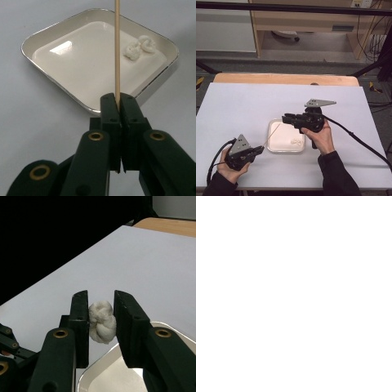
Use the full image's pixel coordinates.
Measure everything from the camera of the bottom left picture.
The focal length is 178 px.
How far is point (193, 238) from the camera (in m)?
0.384
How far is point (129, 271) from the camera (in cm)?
38.6
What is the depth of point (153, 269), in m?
0.361
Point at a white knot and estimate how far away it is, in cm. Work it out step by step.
Pixel: (101, 321)
Endpoints: (101, 300), (103, 343)
Size in the image = sqrt((103 - 101)^2 + (343 - 300)^2) = 43 px
True size ≈ 2.5 cm
Depth = focal length * true size / size in the image = 178 * 2.5 / 43 = 10.3 cm
